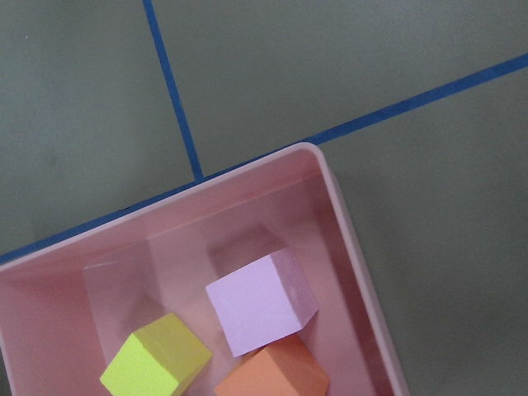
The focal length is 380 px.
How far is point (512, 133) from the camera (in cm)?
29.8
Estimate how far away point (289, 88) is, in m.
0.357
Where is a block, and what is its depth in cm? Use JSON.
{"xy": [265, 301], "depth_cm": 29.5}
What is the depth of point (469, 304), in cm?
30.7
